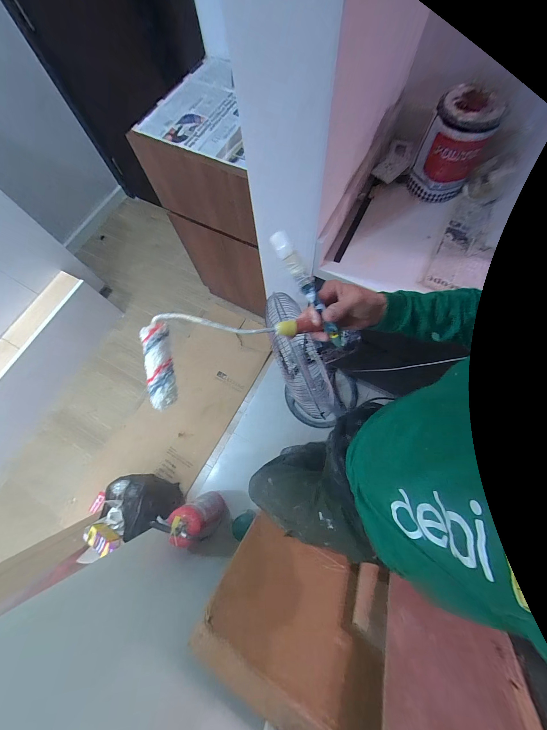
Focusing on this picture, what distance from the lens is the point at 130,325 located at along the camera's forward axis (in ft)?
5.714

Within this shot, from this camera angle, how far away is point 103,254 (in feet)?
6.288

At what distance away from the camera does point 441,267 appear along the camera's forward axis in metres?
0.743

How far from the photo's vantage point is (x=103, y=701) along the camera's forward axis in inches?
20.98

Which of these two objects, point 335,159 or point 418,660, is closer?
point 418,660

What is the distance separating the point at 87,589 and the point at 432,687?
0.902 metres

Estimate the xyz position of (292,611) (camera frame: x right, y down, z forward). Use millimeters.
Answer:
(52, 681, 711)

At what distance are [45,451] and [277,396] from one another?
1460mm

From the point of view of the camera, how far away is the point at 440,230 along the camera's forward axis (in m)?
0.792

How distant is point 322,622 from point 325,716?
0.176m

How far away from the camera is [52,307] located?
1.476 metres

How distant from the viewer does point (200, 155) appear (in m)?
0.809

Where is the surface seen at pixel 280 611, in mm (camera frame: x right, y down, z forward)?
(19, 668, 699)

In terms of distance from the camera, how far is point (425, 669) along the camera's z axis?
0.611 metres

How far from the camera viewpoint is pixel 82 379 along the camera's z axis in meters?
1.643

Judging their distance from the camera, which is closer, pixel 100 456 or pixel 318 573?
pixel 318 573

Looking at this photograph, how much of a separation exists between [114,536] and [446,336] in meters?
1.375

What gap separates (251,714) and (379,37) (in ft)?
5.199

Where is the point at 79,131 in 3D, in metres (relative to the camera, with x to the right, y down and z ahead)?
(-1.250, -1.509, 1.664)

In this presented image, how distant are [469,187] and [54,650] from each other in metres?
1.622

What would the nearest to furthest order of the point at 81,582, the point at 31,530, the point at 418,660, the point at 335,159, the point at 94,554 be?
the point at 418,660 < the point at 81,582 < the point at 335,159 < the point at 94,554 < the point at 31,530

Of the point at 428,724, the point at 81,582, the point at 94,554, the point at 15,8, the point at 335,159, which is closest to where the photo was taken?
the point at 428,724

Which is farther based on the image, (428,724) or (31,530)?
(31,530)
